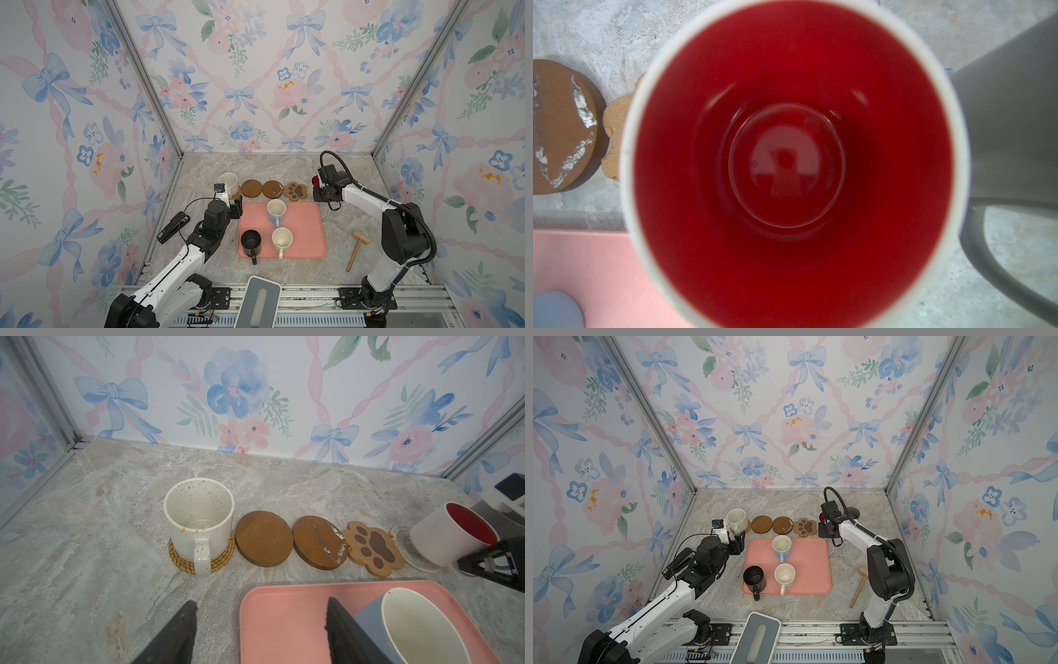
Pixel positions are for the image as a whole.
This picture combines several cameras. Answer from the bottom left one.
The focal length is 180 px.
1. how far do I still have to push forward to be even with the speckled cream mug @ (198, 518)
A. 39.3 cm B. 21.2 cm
B
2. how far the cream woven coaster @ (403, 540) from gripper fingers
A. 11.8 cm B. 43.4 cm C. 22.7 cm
B
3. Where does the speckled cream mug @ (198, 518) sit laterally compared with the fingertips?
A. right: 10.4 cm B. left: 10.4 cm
B
